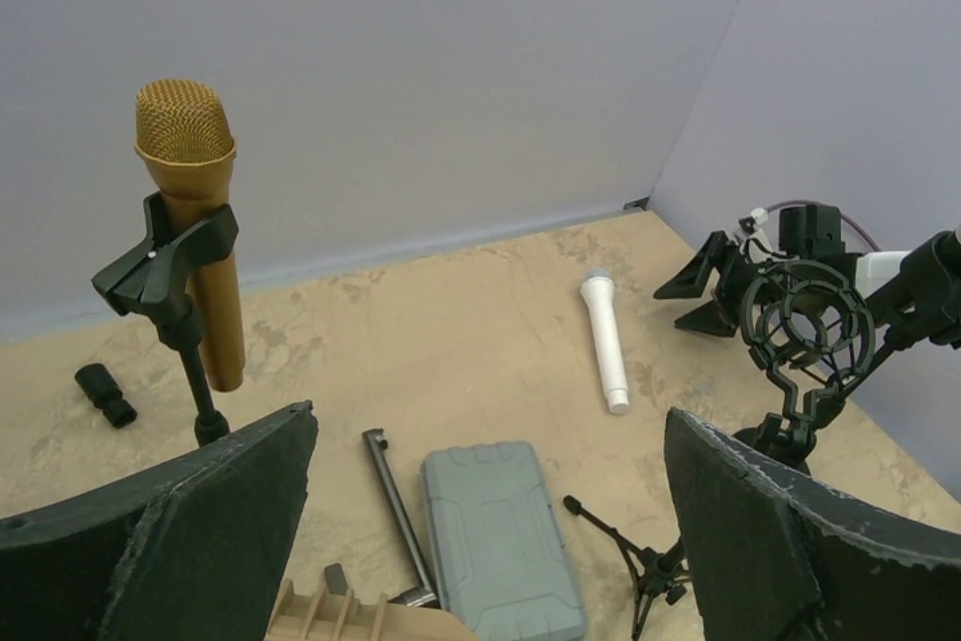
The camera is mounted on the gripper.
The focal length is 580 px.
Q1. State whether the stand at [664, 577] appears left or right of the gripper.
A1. Pretty sure it's right.

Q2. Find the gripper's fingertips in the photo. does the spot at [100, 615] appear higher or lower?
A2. The spot at [100, 615] is lower in the photo.

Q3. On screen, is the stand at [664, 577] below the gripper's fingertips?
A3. Yes.

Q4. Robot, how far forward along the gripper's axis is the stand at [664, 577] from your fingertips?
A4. I'd say 9.4 cm.

